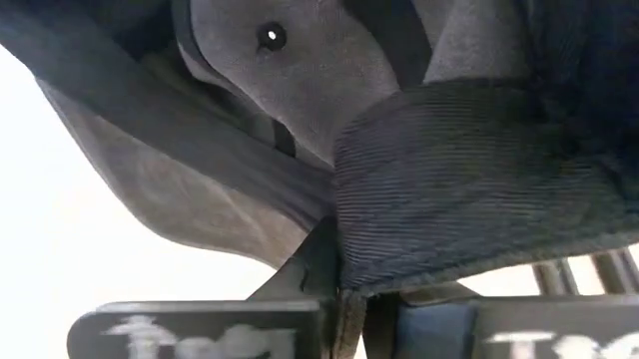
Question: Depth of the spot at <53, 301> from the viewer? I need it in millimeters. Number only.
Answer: 249

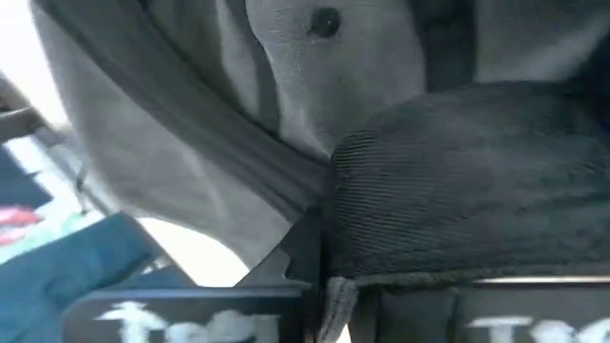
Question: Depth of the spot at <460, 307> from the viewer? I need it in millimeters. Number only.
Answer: 37

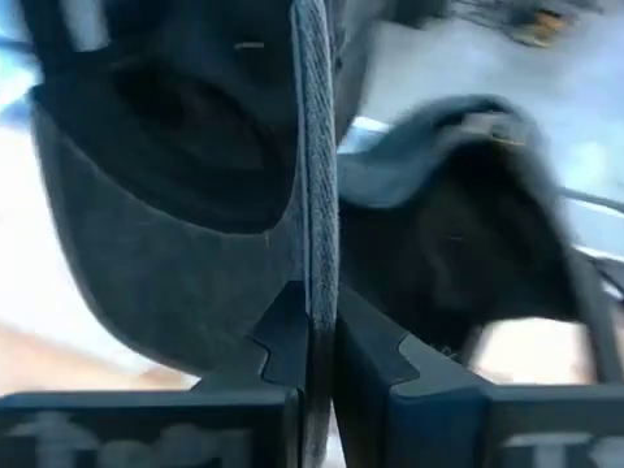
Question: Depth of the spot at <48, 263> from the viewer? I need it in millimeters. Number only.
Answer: 397

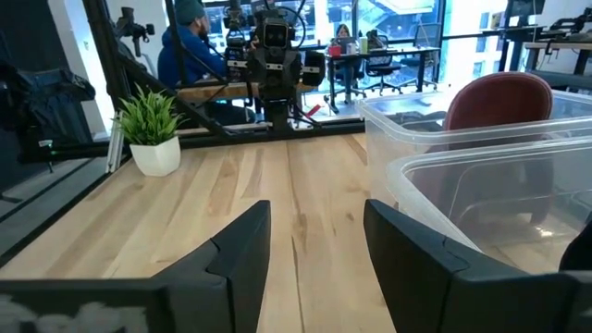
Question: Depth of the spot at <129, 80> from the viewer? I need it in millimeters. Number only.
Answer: 673

